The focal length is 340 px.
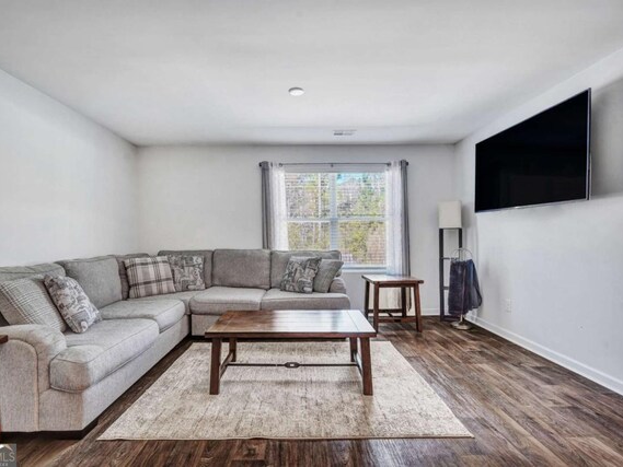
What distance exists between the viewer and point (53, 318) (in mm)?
2143

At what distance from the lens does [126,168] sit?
4260 mm

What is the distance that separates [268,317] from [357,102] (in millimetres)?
2070

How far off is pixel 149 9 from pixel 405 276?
145 inches

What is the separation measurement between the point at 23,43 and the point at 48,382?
2.04m

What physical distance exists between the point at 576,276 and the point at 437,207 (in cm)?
211

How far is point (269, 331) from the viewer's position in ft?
7.57

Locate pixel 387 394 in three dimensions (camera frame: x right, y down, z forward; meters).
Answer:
(0.51, 1.10, 2.38)

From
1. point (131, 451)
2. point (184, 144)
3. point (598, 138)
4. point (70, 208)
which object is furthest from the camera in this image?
point (184, 144)

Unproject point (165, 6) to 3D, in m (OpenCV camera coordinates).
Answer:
(-0.77, -1.20, 1.78)

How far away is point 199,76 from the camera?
2567mm

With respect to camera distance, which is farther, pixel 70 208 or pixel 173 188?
pixel 173 188

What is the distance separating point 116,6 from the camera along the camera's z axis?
175cm

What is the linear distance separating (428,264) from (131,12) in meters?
4.20

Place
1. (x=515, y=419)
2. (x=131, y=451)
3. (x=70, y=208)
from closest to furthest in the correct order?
(x=131, y=451), (x=515, y=419), (x=70, y=208)

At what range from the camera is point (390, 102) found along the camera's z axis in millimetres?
3195

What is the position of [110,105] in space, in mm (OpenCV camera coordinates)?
(-1866, -1184, 3102)

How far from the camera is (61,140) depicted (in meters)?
3.04

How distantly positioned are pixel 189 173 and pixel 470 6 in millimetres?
3702

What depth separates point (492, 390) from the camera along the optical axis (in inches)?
97.2

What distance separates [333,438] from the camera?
1.86m
